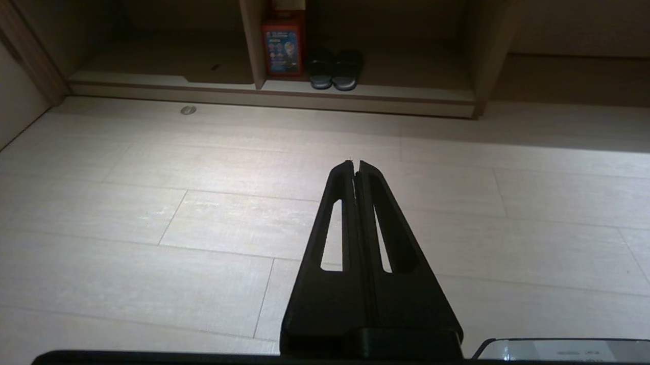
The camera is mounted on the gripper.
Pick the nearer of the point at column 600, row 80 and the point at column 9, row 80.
point at column 9, row 80
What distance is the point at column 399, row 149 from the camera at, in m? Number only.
1.10
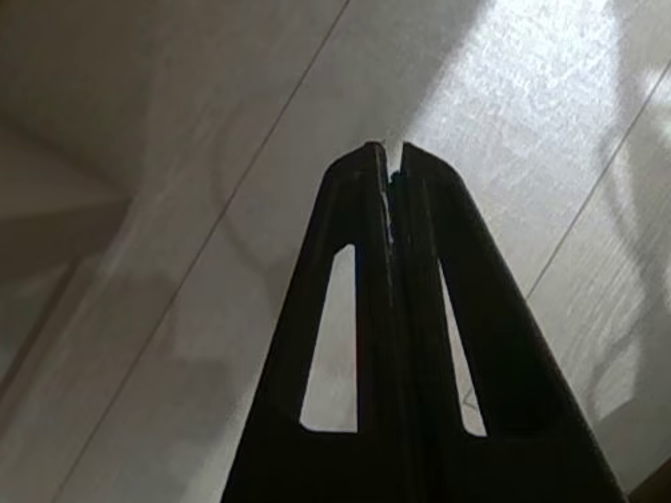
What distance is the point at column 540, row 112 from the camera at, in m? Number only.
0.56
